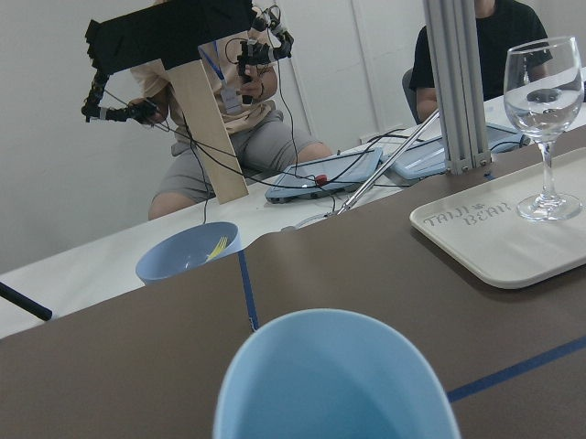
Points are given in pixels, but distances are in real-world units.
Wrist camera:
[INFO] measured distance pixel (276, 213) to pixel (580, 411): 83.0 cm
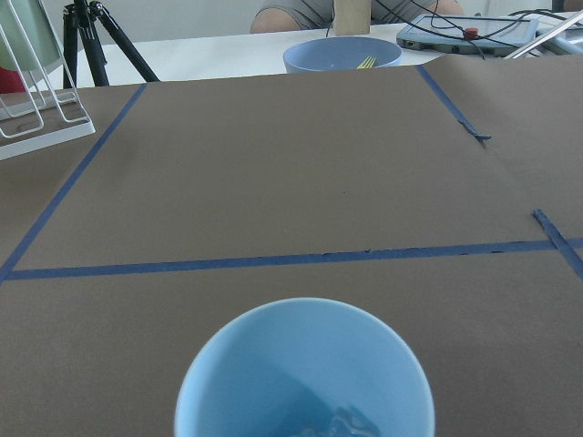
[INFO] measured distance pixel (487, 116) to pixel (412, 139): 10.2 cm
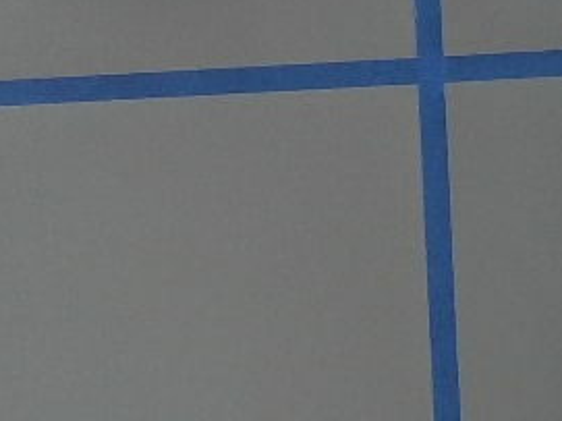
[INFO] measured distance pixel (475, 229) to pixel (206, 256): 10.3 cm
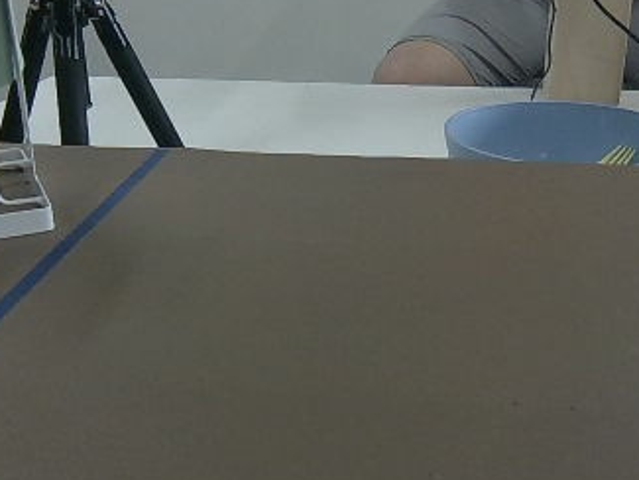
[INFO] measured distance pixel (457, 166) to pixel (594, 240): 15.1 cm
